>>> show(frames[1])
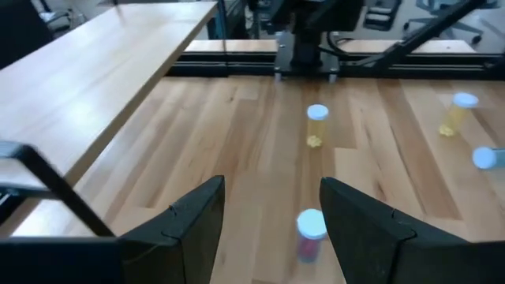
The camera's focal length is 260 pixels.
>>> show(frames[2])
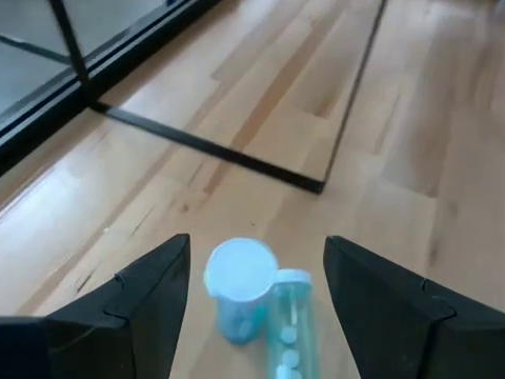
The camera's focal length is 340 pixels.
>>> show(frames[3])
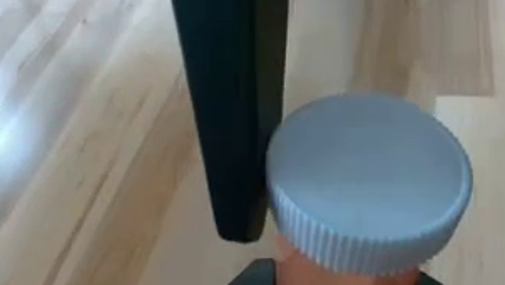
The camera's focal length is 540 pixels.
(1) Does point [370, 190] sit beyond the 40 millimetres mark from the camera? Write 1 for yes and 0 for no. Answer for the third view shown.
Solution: 1
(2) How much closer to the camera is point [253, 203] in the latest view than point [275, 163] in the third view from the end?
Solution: 272 millimetres
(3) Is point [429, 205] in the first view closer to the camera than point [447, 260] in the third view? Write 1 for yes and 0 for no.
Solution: 0
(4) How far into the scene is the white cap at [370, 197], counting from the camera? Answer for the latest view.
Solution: 69 millimetres
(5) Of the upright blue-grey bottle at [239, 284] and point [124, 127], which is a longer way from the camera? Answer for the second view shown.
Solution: point [124, 127]
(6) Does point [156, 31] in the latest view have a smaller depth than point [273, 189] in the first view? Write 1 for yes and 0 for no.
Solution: 0
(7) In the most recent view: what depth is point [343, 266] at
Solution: 68 millimetres
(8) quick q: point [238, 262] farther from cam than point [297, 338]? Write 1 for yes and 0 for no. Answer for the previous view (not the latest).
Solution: 0
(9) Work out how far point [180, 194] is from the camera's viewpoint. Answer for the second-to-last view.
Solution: 224 millimetres
